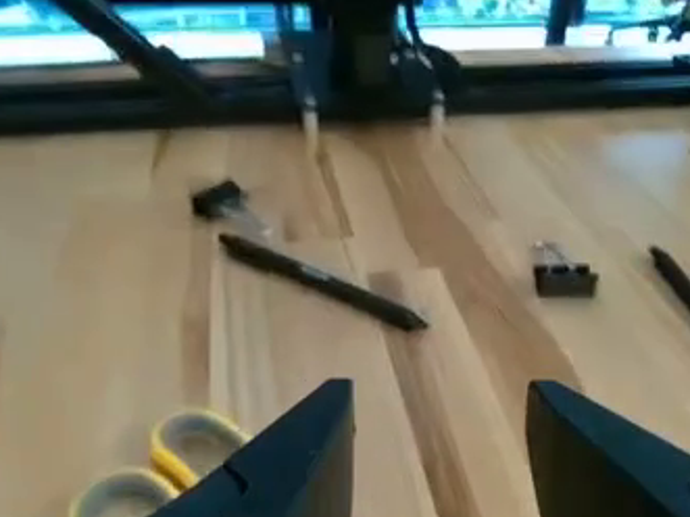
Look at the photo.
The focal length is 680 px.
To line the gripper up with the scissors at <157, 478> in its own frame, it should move 10.0 centimeters to the left and 10.4 centimeters down.
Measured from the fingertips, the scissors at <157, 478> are 18.9 centimeters away.
